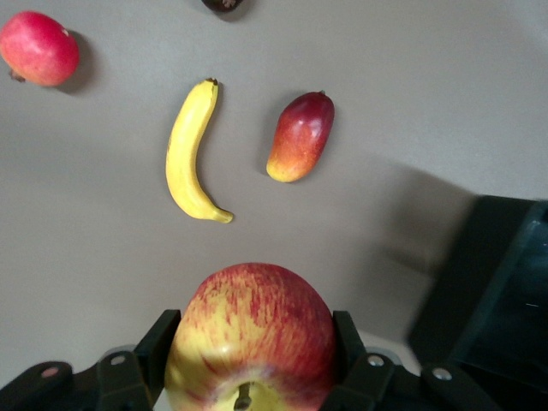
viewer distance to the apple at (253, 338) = 4.5 inches.
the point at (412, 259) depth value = 19.5 inches.
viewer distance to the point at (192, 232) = 19.3 inches.
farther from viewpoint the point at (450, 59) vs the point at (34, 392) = The point at (450, 59).
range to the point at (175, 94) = 17.6 inches.
